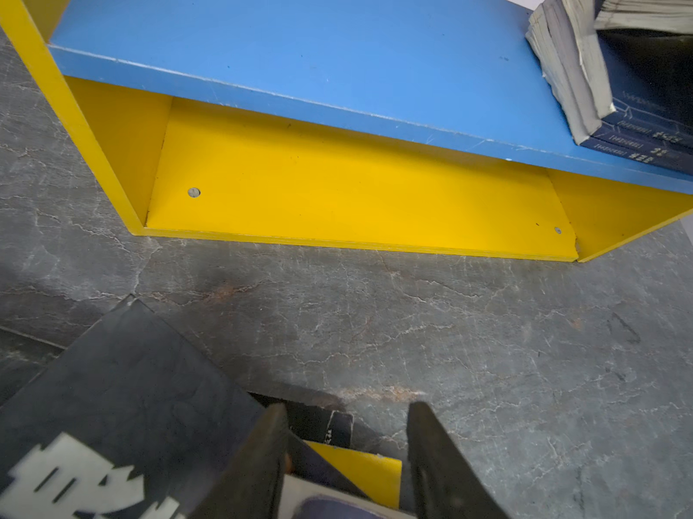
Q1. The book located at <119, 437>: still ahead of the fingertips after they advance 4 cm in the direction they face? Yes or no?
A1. No.

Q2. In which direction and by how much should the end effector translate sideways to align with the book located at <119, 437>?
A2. 9.7 cm to the left, roughly.

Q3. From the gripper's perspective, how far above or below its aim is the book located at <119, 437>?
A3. Just 3.6 cm down.

